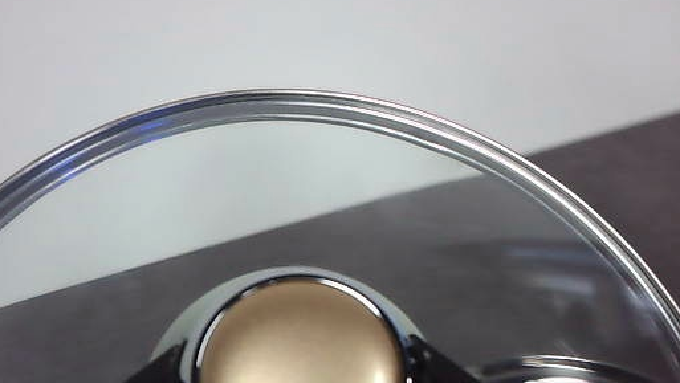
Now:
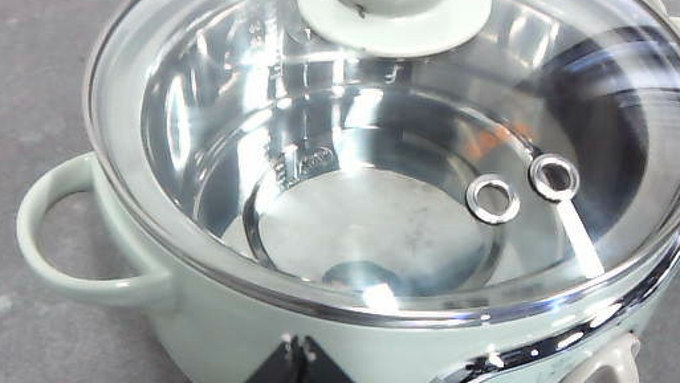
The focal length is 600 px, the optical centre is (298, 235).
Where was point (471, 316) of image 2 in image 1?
out of view
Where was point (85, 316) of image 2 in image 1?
out of view
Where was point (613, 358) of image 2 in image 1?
out of view
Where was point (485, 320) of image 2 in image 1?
out of view
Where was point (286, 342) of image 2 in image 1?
on the gripper
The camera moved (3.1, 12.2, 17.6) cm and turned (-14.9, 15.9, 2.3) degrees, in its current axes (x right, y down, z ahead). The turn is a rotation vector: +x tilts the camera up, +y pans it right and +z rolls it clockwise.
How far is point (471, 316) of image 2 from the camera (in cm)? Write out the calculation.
Match in image 1: out of view, so can't triangulate
Depth by eye ≈ 17.5 cm
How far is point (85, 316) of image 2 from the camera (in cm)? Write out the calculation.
Match in image 1: out of view, so can't triangulate
Depth by eye ≈ 33.8 cm
